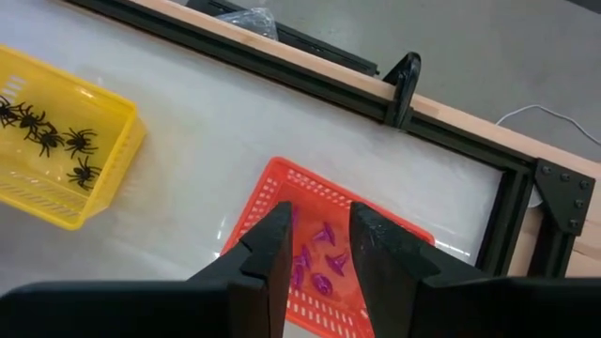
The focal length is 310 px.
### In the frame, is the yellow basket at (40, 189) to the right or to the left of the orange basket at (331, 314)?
Left.

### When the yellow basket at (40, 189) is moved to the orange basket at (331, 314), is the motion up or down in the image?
Down.

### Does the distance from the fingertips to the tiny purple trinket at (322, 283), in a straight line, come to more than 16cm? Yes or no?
Yes.

